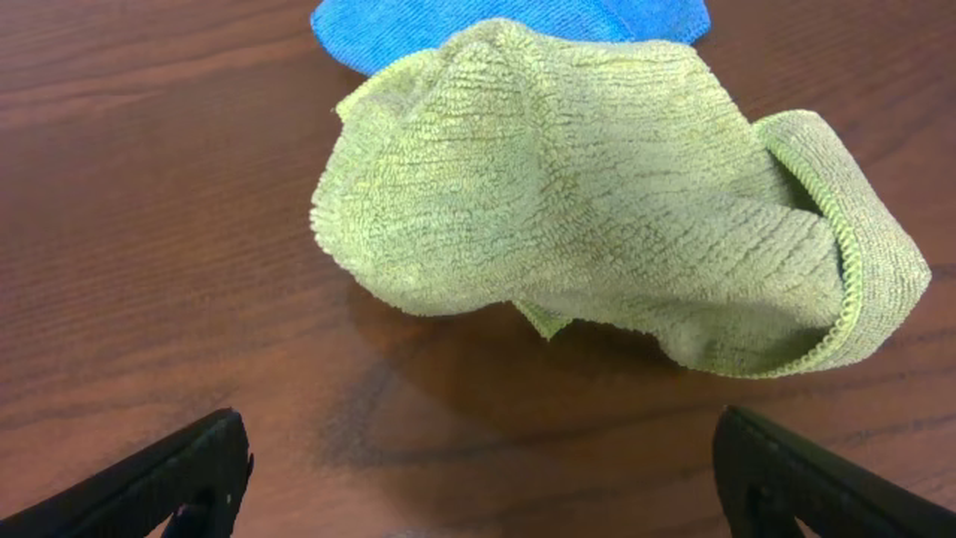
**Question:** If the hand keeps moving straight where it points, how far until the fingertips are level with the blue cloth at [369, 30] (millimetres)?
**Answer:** around 193 mm

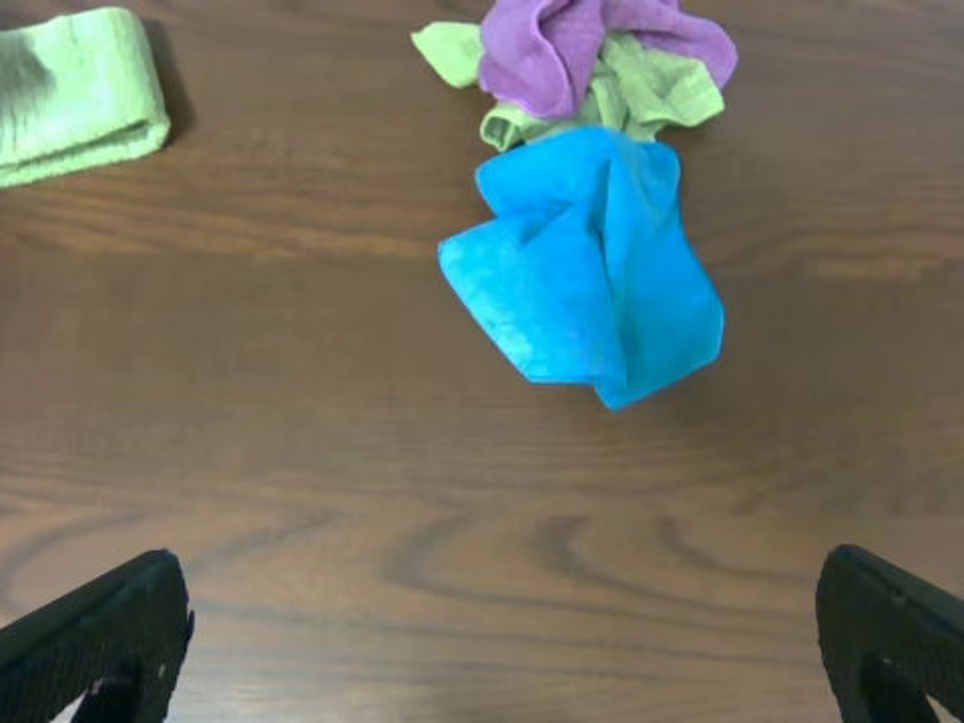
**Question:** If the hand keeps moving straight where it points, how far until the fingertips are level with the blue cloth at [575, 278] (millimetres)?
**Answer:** around 328 mm

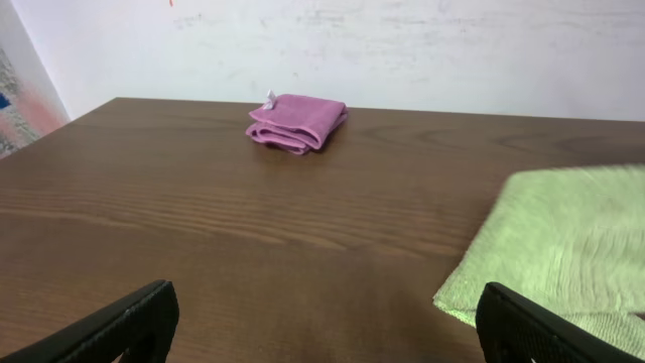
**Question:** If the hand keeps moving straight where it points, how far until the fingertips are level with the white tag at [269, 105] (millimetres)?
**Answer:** around 430 mm

